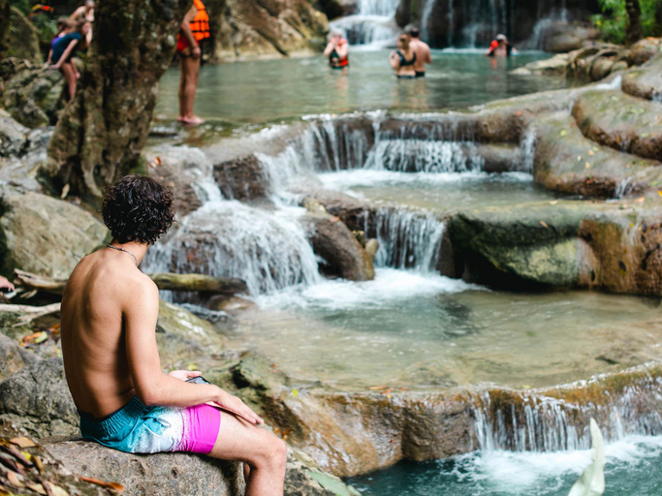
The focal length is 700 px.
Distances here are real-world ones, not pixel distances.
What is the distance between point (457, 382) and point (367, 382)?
2.29ft

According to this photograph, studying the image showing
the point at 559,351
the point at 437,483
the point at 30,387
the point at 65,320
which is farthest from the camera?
the point at 559,351

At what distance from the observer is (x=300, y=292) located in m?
8.18

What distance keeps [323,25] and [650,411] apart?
24.1 m

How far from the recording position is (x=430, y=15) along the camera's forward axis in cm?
2548

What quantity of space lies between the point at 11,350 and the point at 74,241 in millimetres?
2554

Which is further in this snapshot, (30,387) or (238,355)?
(238,355)

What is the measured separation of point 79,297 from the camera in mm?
2635

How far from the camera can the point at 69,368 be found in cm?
277

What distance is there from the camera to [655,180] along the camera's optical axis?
27.3 feet

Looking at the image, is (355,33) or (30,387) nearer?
(30,387)

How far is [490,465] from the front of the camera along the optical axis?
16.9 feet

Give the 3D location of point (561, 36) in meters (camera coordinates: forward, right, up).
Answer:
(22.46, 7.46, 6.85)

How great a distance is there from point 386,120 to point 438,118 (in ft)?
2.80

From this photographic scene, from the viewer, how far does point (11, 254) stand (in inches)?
249

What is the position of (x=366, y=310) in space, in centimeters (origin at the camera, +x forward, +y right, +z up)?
(739, 38, -66)

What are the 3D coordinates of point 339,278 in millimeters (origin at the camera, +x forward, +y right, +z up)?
(8476, 106, -370)

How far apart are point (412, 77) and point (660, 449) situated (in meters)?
12.6

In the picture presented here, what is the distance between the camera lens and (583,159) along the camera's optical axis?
377 inches

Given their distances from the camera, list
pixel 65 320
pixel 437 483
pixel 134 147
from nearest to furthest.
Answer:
1. pixel 65 320
2. pixel 437 483
3. pixel 134 147

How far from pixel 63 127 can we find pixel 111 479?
593cm

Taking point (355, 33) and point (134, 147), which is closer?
point (134, 147)

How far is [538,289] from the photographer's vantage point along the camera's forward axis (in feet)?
25.4
